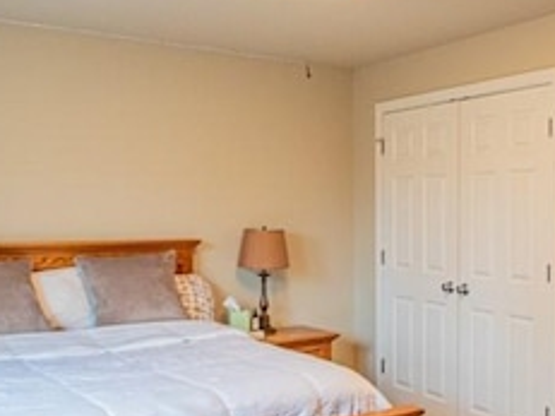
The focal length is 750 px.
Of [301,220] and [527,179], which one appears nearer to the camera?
[527,179]

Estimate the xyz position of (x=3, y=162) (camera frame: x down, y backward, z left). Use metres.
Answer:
(-0.22, -4.07, 1.35)

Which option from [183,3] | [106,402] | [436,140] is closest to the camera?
[106,402]

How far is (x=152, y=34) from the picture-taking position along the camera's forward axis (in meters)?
4.29

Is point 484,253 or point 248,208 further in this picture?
point 248,208

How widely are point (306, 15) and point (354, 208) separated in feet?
5.43

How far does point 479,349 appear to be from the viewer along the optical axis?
13.0 feet

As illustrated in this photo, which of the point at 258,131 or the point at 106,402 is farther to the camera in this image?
the point at 258,131

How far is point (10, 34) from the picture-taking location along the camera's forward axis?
4.10m

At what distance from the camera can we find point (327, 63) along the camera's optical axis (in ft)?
16.1

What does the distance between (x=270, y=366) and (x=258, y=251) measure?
68.6 inches

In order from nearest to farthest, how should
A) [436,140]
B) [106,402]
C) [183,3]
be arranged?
[106,402], [183,3], [436,140]

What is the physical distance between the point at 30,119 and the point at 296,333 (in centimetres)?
186

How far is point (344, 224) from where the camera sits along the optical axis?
5.03m

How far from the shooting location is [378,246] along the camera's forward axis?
4.83 meters

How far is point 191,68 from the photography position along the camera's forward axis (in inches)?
179

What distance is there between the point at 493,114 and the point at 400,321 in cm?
149

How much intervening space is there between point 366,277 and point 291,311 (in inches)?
21.5

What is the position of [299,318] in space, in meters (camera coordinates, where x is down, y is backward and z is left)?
(0.72, -4.85, -0.16)

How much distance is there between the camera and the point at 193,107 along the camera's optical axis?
14.9ft

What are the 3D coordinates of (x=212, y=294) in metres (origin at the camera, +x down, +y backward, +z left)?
(0.52, -4.53, 0.36)

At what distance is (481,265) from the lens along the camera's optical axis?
3951 millimetres

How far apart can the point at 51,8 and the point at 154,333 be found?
1602 mm
